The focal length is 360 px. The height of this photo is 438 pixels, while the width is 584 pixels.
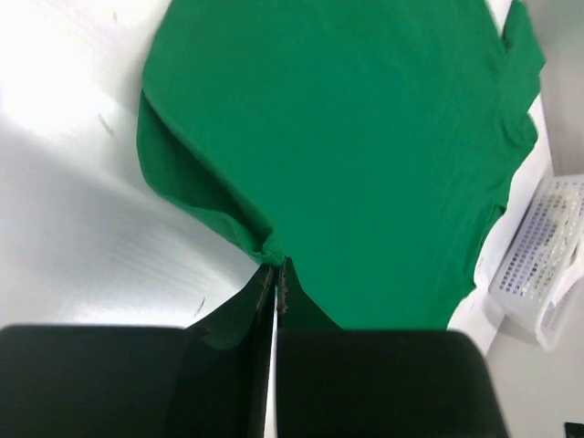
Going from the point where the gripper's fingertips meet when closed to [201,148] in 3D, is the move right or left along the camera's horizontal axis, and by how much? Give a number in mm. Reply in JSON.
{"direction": "left", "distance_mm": 53}

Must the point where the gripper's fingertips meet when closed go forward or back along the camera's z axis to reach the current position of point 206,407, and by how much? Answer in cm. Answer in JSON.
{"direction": "back", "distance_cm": 10.6}

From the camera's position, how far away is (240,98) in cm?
24.7

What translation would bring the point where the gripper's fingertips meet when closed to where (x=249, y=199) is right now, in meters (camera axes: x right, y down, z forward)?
(-0.025, -0.034, 0.115)

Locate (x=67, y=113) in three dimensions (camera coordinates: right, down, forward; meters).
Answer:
(-0.119, -0.058, 0.189)

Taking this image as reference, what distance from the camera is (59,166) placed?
7.61 inches

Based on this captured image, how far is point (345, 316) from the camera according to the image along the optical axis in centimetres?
40.0

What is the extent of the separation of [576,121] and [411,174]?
18.87 inches

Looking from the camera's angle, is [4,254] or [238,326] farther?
[4,254]

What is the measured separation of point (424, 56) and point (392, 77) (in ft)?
0.185

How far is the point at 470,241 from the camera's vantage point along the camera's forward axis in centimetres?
57.4

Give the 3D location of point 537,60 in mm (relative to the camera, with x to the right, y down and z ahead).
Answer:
(378, -249, 545)

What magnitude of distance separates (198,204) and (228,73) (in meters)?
0.090

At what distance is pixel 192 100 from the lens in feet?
0.740

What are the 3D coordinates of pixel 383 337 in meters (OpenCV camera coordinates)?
(0.009, 0.011, 0.034)

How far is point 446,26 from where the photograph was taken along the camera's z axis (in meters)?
0.382

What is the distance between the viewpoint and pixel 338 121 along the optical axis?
1.034ft

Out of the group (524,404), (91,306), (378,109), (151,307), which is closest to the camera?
(91,306)

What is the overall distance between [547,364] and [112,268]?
919mm

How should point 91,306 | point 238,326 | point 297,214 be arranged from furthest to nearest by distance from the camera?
point 297,214, point 91,306, point 238,326

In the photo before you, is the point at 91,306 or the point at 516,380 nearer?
the point at 91,306

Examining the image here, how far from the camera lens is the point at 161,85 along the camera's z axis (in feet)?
0.693

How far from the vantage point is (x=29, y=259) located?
0.645 feet

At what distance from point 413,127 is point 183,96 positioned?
0.869 feet

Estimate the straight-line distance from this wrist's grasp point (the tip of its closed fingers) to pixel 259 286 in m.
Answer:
0.040

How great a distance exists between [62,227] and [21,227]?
19 millimetres
